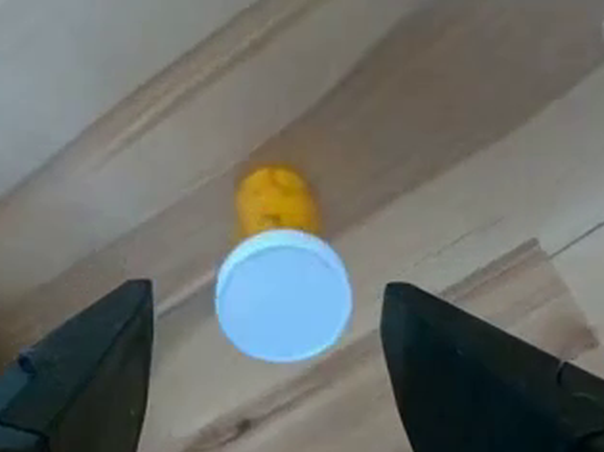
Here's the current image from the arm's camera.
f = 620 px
(1) Does the white cap seen at [284, 284] fit in 10 millimetres of space side to side? Reply YES or NO.
Solution: NO
(2) From the camera, how far is the white cap seen at [284, 284]? Tell me briefly.
Solution: Roughly 115 millimetres from the viewpoint.
